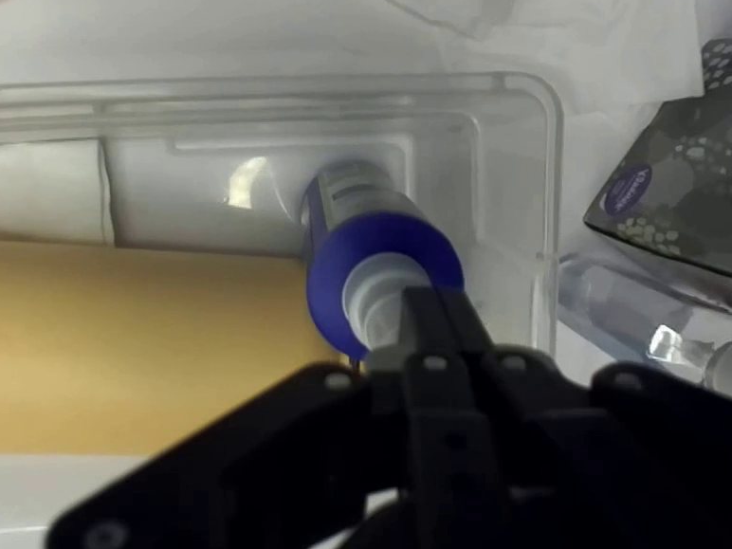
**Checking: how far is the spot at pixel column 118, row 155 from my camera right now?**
33.0 centimetres.

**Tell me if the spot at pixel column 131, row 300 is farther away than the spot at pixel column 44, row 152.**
No

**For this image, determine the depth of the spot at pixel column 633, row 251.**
Roughly 34.8 centimetres from the viewpoint.

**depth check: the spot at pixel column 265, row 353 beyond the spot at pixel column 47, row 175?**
No

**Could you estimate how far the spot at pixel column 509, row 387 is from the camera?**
It's roughly 12.4 centimetres from the lens.

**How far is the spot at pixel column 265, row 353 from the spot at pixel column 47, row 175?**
Close to 14.3 centimetres.

